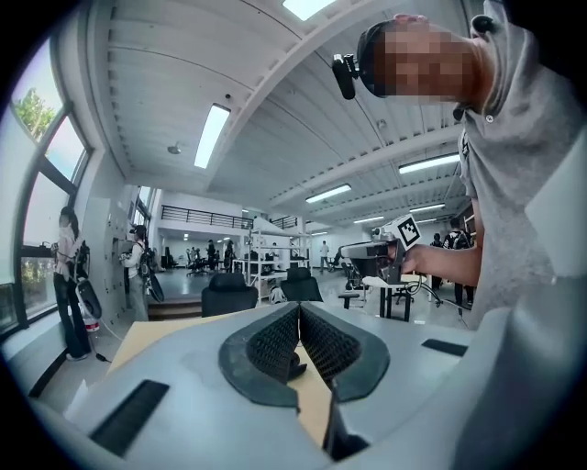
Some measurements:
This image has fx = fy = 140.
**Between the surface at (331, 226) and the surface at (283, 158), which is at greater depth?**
the surface at (331, 226)

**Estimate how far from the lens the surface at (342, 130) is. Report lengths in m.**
1.67 m

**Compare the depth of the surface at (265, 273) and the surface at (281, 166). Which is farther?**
the surface at (265, 273)

